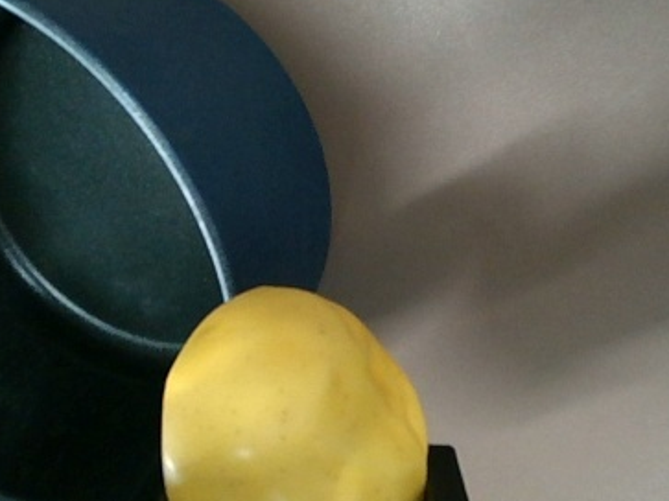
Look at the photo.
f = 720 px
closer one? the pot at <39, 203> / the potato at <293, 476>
The potato
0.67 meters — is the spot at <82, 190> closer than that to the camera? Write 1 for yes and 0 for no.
1
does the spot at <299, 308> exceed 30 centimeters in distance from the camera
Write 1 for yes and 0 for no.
0
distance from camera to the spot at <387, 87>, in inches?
Around 8.8 inches
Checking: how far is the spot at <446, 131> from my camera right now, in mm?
Around 223 millimeters
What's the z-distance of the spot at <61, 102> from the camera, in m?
Around 0.254 meters
